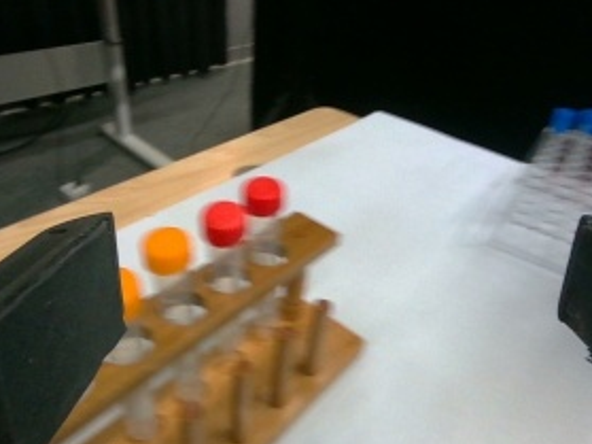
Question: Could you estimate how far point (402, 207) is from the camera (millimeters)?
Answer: roughly 474 millimeters

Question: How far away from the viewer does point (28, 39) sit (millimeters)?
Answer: roughly 1748 millimeters

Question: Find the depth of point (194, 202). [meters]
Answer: roughly 0.446 meters

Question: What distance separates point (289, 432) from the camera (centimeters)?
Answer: roughly 26.5 centimeters

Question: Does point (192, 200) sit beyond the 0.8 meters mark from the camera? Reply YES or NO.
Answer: NO

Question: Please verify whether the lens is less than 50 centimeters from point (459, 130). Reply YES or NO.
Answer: NO

